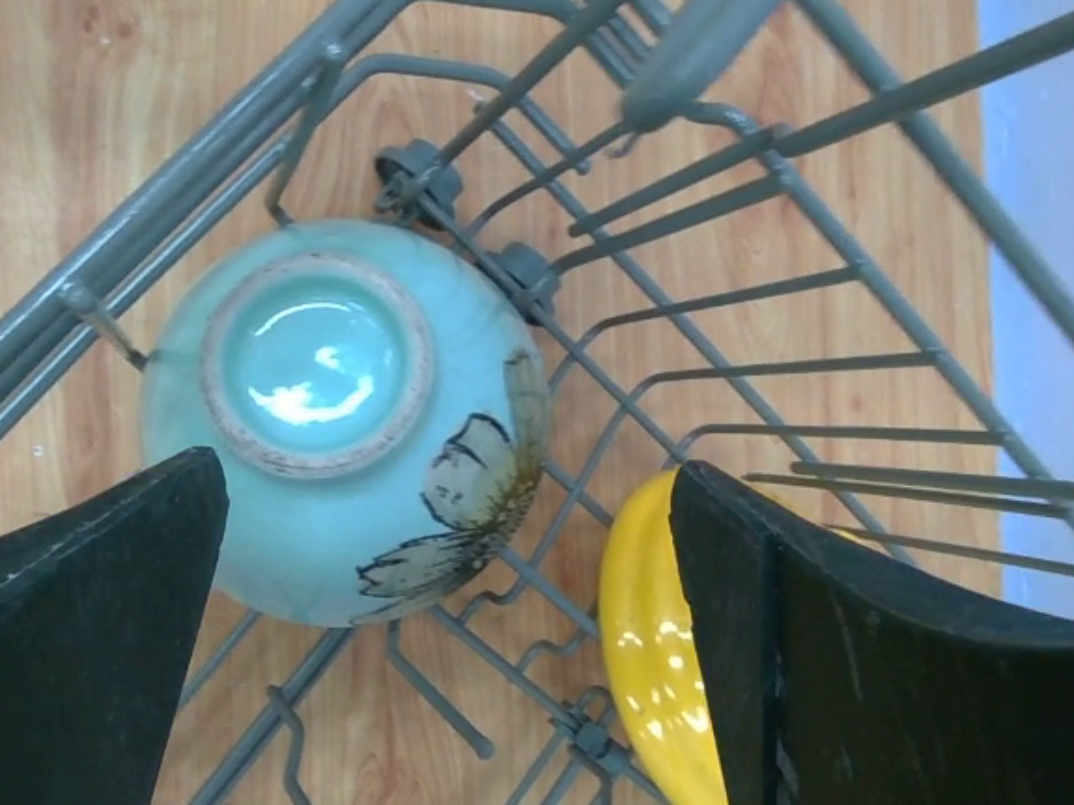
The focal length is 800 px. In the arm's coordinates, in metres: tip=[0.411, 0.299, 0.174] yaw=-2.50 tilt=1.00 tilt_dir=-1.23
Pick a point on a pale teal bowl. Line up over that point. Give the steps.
Pale teal bowl: pixel (344, 359)
Going straight down, the gripper lands at: (384, 465)
Offset right in the picture: about -0.009 m
Offset up in the picture: about 0.024 m
Picture right, in the arm's axes = (cos(yaw), sin(yaw)) = (cos(-2.50), sin(-2.50)) = (-0.801, -0.598)
Picture up, in the arm's axes = (-sin(yaw), cos(yaw)) = (0.598, -0.801)
Move = offset right * picture right + offset up * picture up = -0.009 * (-0.801, -0.598) + 0.024 * (0.598, -0.801) = (0.022, -0.014) m
New position = tip + move = (0.411, 0.299) + (0.022, -0.014) = (0.433, 0.285) m
Length of the move = sqrt(0.022^2 + (-0.014)^2) = 0.026 m
Lined up already (within 0.02 m)? 0.026 >= 0.02, so no
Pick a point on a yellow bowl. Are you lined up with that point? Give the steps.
Yellow bowl: pixel (641, 607)
Going straight down, the gripper lands at: (384, 465)
Offset right in the picture: about 0.083 m
Offset up in the picture: about -0.044 m
Picture right, in the arm's axes = (cos(yaw), sin(yaw)) = (cos(-2.50), sin(-2.50)) = (-0.801, -0.598)
Picture up, in the arm's axes = (-sin(yaw), cos(yaw)) = (0.598, -0.801)
Move = offset right * picture right + offset up * picture up = 0.083 * (-0.801, -0.598) + (-0.044) * (0.598, -0.801) = (-0.093, -0.014) m
New position = tip + move = (0.411, 0.299) + (-0.093, -0.014) = (0.318, 0.285) m
Length of the move = sqrt((-0.093)^2 + (-0.014)^2) = 0.094 m
Lined up (within 0.02 m)? 0.094 >= 0.02, so no
